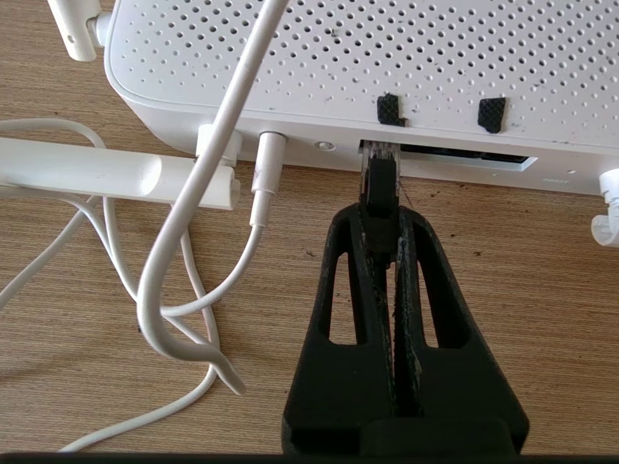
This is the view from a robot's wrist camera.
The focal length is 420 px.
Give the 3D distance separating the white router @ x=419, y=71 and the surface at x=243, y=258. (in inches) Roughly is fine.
The white router @ x=419, y=71 and the surface at x=243, y=258 sit about 3 inches from each other.

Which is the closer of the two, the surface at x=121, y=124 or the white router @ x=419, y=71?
Depth-wise, of the surface at x=121, y=124 and the white router @ x=419, y=71, the nearer is the white router @ x=419, y=71.

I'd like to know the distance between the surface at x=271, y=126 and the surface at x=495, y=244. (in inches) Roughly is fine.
The real-world distance between the surface at x=271, y=126 and the surface at x=495, y=244 is approximately 3 inches.

